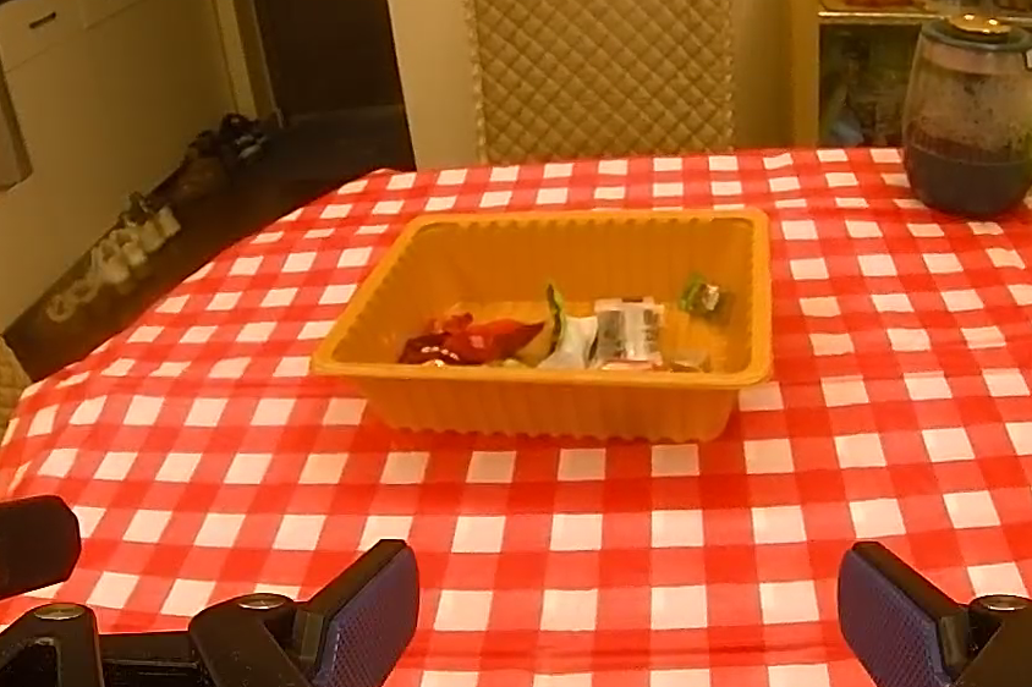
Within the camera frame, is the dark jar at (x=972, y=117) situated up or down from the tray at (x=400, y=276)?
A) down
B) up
B)
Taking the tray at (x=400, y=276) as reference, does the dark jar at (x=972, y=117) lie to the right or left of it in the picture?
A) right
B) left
A)
